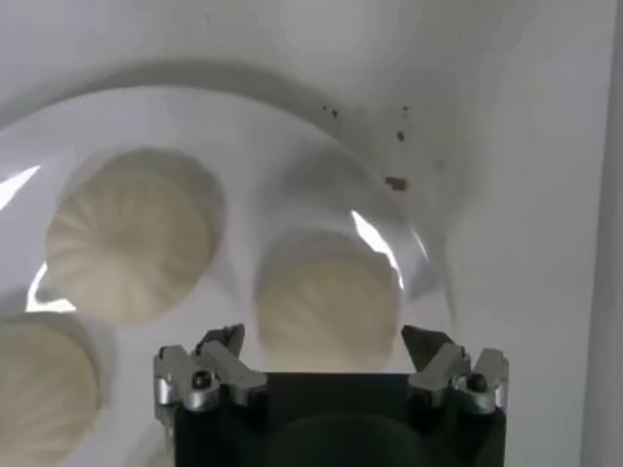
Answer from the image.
Measured from the camera, is the surface at x=12, y=361 farther than the surface at x=376, y=149?
Answer: No
Would the bun at x=326, y=305 be more than 300 millimetres from the camera in this shot? Answer "missing" if you can't see it.
Answer: No
